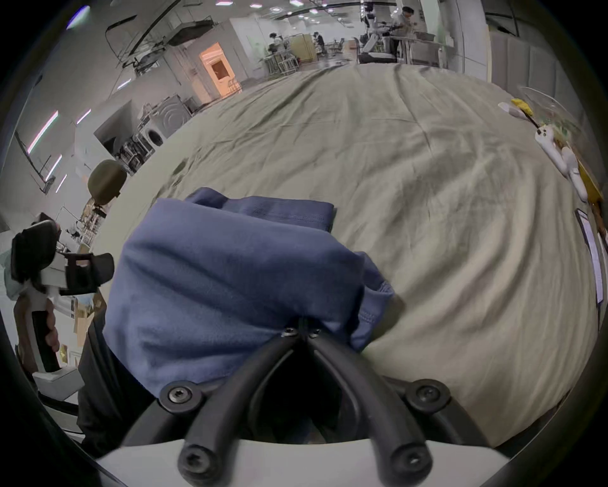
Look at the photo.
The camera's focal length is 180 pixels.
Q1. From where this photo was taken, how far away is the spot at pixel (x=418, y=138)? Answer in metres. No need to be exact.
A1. Roughly 0.16 metres

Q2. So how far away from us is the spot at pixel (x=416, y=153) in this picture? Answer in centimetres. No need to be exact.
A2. Roughly 15 centimetres

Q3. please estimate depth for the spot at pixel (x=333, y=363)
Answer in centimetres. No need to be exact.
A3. Roughly 6 centimetres

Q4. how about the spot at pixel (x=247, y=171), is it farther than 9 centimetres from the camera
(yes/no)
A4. Yes

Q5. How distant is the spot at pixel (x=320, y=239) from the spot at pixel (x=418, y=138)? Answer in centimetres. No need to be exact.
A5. Roughly 19 centimetres

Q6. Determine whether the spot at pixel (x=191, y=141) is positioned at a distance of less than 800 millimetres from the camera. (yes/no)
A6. Yes

